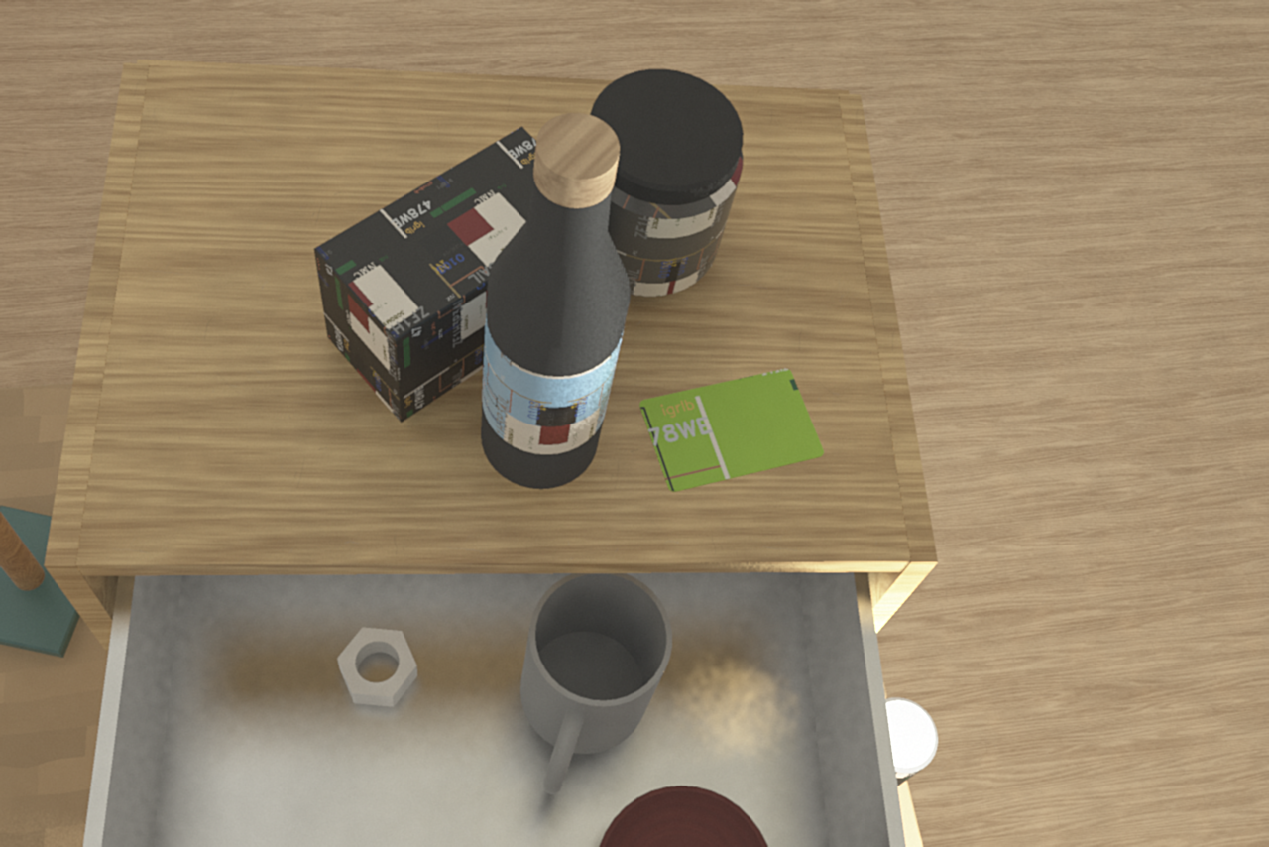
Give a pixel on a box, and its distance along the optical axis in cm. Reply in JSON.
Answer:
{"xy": [425, 276], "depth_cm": 62.5}

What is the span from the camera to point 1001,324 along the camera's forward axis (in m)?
2.600

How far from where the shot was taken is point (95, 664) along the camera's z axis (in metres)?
1.232

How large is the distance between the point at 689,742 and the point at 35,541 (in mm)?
772

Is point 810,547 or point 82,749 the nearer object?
point 810,547

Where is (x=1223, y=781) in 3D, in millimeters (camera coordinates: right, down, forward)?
(977, 593, 2229)

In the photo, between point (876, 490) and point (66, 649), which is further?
point (66, 649)

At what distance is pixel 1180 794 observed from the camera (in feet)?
7.246

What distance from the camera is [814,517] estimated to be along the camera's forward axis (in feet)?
2.242

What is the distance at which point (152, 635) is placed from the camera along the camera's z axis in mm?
708

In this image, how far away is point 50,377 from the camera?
90.78 inches

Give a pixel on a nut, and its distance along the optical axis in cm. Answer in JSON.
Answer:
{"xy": [370, 646], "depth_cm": 76.5}

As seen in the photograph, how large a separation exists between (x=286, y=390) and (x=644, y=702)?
0.812 feet

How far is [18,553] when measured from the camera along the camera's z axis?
3.867ft

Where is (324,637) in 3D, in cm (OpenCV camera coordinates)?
(-17.9, 12.4, 77.9)

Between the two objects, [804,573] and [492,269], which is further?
[804,573]

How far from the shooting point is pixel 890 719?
1.172m

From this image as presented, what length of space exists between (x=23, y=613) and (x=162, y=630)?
58.5 centimetres

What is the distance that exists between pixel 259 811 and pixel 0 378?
181.6cm
